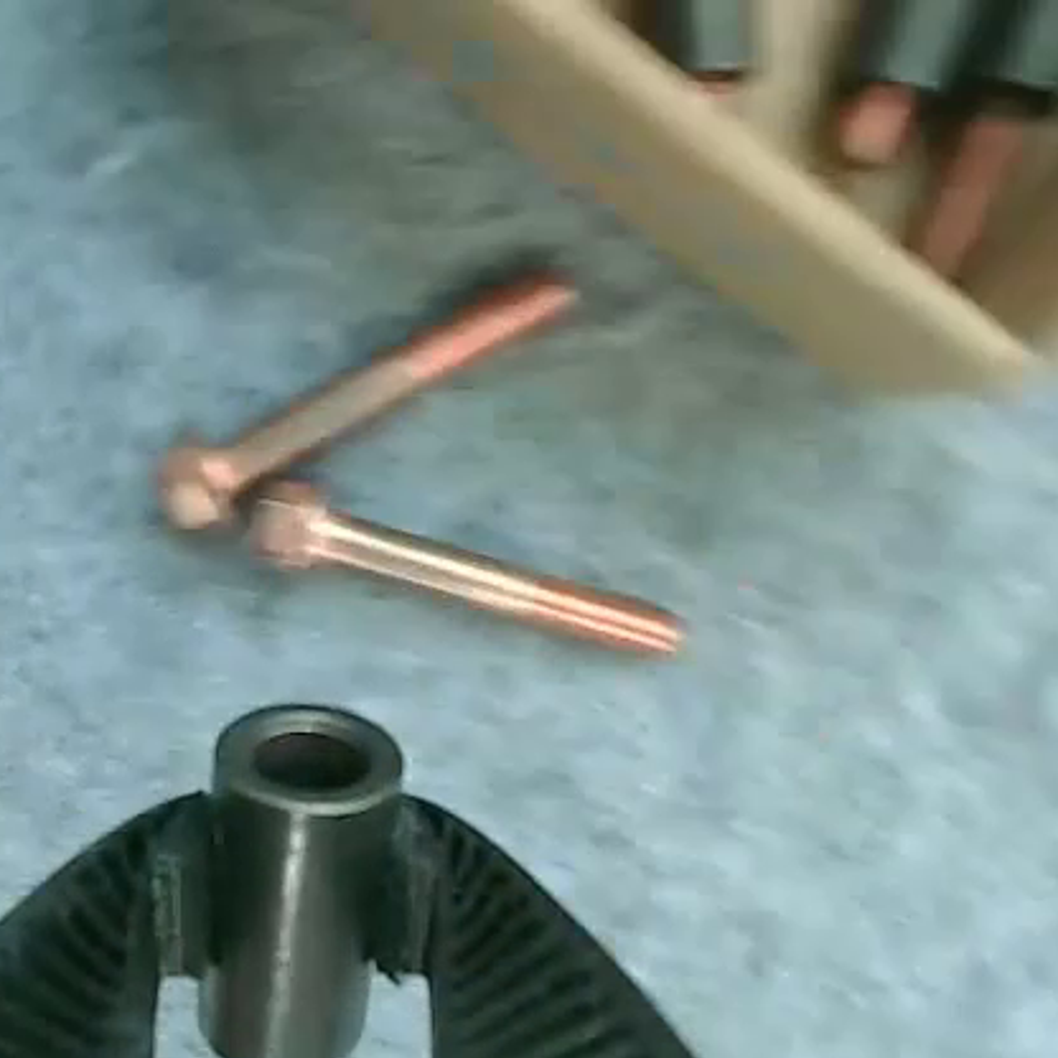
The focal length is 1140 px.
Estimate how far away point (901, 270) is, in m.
0.140
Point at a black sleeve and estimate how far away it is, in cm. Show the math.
Position in the image: (298, 896)
Endpoints: (153, 891), (428, 891)
Span in the image = 428 - 153 = 275 px
True span ~ 2.7 cm
Distance = focal length * true span / span in the image = 1140 * 2.7 / 275 = 11.2 cm
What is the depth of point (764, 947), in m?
0.207
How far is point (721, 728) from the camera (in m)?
0.201
